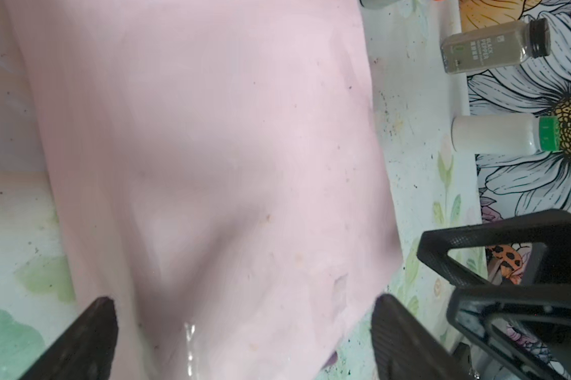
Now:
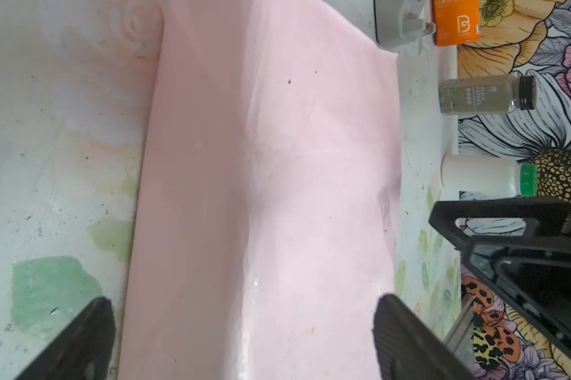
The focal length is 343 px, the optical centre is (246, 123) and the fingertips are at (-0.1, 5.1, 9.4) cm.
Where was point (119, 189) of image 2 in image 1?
[49, 222]
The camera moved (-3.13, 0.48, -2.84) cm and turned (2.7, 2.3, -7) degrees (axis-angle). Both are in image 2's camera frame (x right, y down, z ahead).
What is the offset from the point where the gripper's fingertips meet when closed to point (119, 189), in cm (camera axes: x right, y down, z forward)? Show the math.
Same point in image 1: (49, 222)
Lens distortion: small
With the camera's turn undone = (49, 222) rotated by (-2.7, -2.3, 7) degrees = (15, 216)
Disparity in x = 15 - 119 = -104 px
Pixels from centre = 15 - 246 = -231 px
Depth = (focal length * move right - pixels from centre * move ahead) / disparity = (343 * (-3.13) - (-231) * (-2.84)) / (-104) = (-1073.59 - 656.04) / (-104) = -1729.63 / (-104) = 16.6 cm
Right of the camera ≈ -6.2 cm
Down from the camera ≈ 3.0 cm
From the fingertips = (right, down, depth) - fingertips = (-6.2, 3.0, 16.6) - (-0.1, 5.1, 9.4) = (-6.1, -2.1, 7.2) cm
Is that point where the fingertips would close? no
